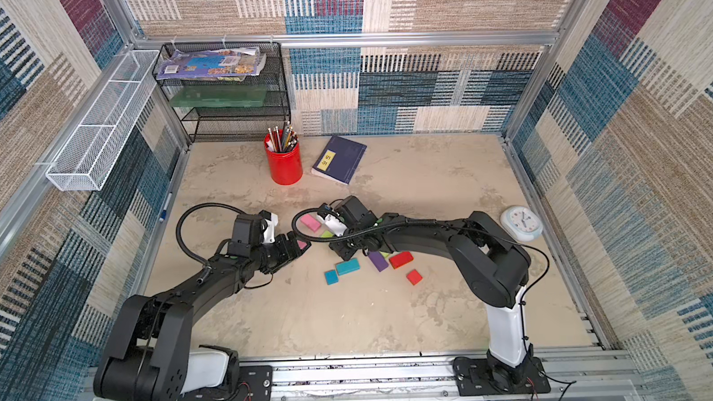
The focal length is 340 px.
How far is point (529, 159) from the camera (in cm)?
116.7
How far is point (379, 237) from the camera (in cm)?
70.2
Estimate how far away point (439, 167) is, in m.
1.16
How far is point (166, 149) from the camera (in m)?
1.16
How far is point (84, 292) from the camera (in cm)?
77.1
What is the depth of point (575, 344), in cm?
82.6
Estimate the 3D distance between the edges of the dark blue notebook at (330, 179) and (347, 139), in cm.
17.7
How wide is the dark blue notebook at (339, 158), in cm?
15.0
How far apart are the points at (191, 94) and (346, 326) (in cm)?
78.3
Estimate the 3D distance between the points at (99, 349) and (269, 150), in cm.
65.2
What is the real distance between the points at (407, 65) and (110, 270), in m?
1.00
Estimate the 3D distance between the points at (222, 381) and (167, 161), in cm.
77.4
